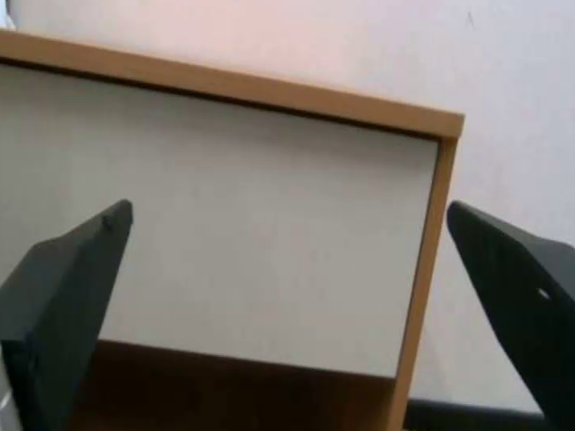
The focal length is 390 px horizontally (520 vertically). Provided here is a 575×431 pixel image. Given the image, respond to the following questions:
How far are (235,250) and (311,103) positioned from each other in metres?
0.093

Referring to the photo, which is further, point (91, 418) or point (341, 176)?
point (91, 418)

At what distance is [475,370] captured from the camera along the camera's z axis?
0.717 m

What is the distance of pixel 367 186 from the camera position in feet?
0.915

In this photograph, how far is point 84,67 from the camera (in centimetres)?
22.6

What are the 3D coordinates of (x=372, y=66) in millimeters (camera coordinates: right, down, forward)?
(123, -164, 586)

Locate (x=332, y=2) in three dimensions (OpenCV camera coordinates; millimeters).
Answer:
(63, -227, 560)

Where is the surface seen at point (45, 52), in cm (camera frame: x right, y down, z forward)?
(-14.5, -7.4, 22.2)

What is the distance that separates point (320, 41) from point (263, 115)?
34.9 centimetres

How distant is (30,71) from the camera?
230mm

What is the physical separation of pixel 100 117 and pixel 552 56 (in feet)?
2.115

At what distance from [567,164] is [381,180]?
0.529 m

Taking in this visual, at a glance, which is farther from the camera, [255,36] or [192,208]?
[255,36]

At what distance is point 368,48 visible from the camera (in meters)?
0.579

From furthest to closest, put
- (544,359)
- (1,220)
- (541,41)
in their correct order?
(541,41), (1,220), (544,359)

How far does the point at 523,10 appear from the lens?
594 mm

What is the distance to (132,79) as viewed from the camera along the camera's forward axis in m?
0.236

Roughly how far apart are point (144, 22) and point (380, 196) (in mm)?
412

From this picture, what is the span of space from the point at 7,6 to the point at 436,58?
0.613 meters

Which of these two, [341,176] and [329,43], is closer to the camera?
[341,176]

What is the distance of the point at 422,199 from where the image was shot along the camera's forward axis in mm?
287

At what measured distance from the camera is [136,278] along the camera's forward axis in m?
0.273

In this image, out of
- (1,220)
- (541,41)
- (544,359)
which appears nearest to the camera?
(544,359)
